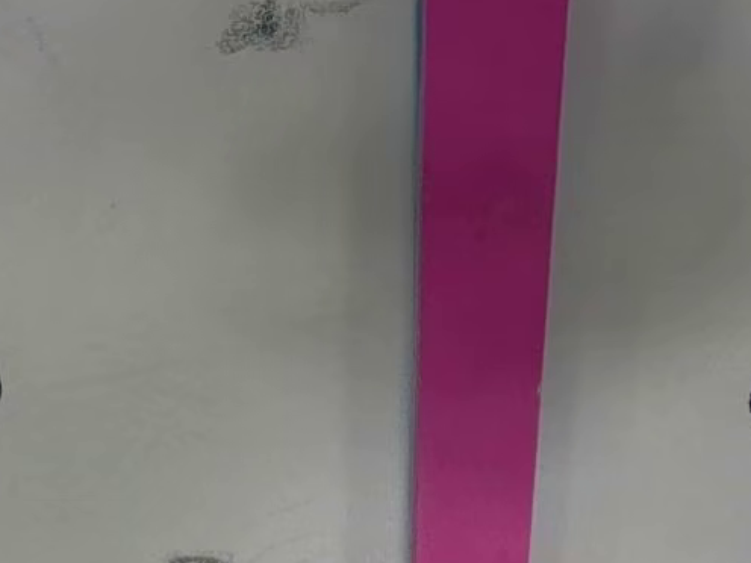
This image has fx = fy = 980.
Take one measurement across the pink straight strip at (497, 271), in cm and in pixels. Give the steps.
True size ≈ 2.0 cm
Opposite edges: (418, 268), (548, 274)
Apparent size = √((548 − 418)² + (274 − 268)²) = 130 px
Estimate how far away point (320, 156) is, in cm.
15.4
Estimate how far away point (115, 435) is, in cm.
17.4
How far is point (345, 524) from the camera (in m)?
0.180
